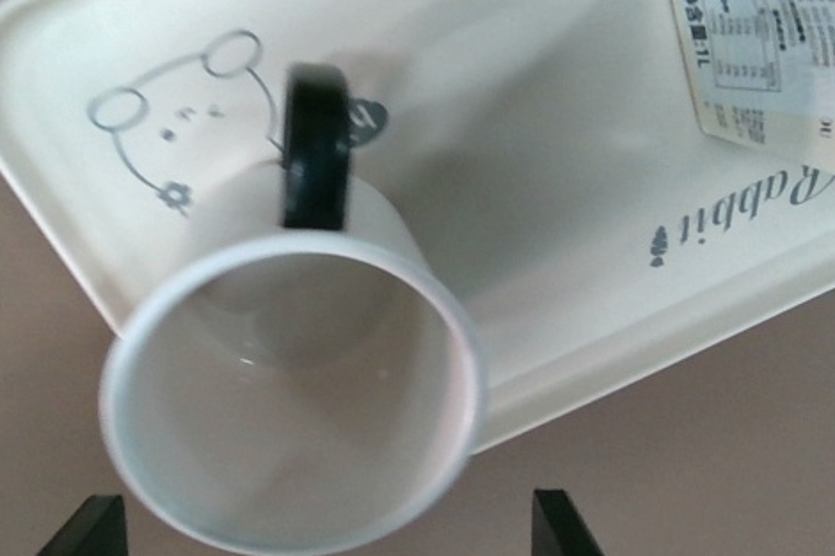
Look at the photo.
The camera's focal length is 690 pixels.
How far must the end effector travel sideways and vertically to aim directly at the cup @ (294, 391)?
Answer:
Left: 0.8 inches, up: 0.1 inches.
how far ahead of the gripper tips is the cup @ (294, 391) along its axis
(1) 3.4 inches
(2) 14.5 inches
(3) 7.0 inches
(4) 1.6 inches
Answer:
(1)
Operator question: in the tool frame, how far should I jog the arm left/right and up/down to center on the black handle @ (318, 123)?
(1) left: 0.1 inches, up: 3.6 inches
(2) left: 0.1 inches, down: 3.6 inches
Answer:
(1)
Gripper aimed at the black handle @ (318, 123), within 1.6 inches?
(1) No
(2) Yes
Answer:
(1)
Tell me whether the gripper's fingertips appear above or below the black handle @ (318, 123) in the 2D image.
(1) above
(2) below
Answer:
(2)
